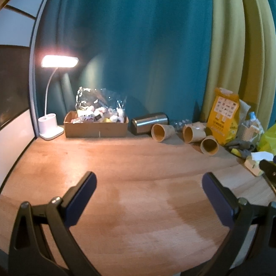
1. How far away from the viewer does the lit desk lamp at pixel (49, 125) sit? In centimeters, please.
About 44.5 centimeters
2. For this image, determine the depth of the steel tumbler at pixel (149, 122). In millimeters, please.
About 540 millimeters
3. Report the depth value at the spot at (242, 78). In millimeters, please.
About 558 millimeters
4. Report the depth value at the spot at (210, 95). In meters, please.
About 0.610 meters
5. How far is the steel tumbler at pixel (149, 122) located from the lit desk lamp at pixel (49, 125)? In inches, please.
About 16.7 inches
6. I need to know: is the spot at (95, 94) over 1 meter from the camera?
No
